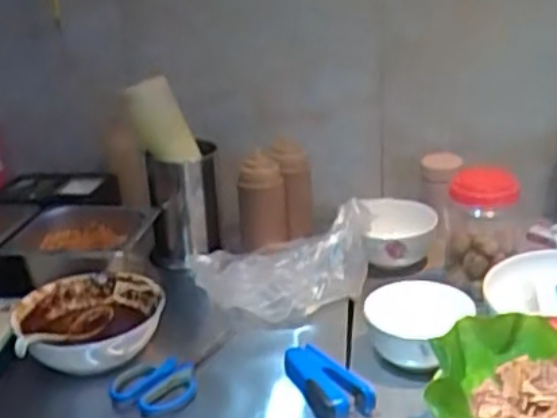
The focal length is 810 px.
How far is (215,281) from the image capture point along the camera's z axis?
1.01m

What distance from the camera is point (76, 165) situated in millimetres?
1296

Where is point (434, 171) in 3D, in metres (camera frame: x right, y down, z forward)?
(0.243, -0.058, 1.246)

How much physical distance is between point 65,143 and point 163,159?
203mm

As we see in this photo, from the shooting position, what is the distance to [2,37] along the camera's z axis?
123.4 cm

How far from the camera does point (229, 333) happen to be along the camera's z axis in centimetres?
100.3

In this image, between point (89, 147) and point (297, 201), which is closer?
point (297, 201)

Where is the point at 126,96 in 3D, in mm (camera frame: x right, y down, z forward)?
(-222, -164, 1184)

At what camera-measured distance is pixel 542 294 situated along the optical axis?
1006 mm

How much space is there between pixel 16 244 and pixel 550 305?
26.70 inches

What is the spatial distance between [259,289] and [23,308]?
0.30 meters

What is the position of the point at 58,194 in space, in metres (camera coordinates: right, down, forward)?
(-0.325, -0.021, 1.207)

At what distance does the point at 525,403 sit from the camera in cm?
80.6

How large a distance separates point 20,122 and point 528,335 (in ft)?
2.80

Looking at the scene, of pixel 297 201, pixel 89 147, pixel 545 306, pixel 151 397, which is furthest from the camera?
pixel 89 147

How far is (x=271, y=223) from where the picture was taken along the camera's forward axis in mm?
1197

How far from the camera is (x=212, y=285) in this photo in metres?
1.01

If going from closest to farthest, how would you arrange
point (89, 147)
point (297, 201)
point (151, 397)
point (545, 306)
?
point (151, 397), point (545, 306), point (297, 201), point (89, 147)

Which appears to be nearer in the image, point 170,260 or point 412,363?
point 412,363

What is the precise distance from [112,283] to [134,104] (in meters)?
0.28

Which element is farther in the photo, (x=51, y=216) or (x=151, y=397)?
(x=51, y=216)

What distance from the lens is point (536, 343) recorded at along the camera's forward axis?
851 millimetres

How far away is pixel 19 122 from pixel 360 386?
748 millimetres
